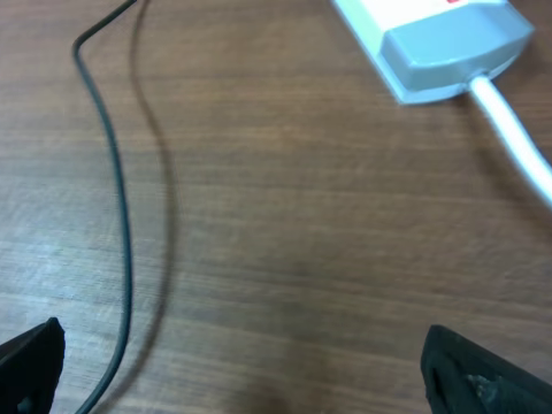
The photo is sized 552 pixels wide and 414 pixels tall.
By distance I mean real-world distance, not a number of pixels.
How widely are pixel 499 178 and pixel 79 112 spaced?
0.221 metres

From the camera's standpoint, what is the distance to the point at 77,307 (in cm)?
15.6

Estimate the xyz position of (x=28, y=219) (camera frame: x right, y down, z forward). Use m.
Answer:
(-0.127, 0.006, 0.180)

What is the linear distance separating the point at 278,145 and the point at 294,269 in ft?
0.211

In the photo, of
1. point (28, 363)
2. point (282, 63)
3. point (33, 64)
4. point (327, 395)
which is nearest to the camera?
point (28, 363)

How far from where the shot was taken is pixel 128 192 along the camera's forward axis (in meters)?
0.182

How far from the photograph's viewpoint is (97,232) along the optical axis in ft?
0.566

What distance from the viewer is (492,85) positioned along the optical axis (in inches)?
6.96

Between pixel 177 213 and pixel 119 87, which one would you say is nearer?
pixel 177 213

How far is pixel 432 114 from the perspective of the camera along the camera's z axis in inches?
7.37

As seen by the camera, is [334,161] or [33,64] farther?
[33,64]

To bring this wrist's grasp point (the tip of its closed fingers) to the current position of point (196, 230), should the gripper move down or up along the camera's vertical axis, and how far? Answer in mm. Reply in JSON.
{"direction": "up", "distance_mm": 24}

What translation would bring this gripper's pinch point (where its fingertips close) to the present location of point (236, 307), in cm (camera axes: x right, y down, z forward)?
(-0.8, 0.6, 5.7)

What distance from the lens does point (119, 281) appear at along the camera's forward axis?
0.526 feet

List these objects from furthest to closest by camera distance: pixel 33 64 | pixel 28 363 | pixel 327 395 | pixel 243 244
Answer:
pixel 33 64 > pixel 243 244 > pixel 327 395 > pixel 28 363

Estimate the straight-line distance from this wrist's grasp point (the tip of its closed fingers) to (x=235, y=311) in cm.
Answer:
5.8

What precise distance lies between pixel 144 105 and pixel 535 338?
209 mm

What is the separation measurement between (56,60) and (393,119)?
0.216 metres

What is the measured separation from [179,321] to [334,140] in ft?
0.360

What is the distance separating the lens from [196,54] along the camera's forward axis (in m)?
0.223

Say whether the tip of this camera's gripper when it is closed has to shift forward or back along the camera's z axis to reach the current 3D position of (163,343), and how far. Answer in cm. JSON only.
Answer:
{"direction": "forward", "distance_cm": 5.2}

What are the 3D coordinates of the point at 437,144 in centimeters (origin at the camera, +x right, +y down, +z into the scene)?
(7.4, -2.9, 17.9)

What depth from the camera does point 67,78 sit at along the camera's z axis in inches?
8.88

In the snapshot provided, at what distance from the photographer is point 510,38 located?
17.4cm

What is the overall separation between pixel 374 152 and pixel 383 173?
1.2 cm

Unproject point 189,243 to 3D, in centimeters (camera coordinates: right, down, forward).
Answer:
(-3.9, 1.6, 16.6)

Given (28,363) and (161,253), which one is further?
(161,253)
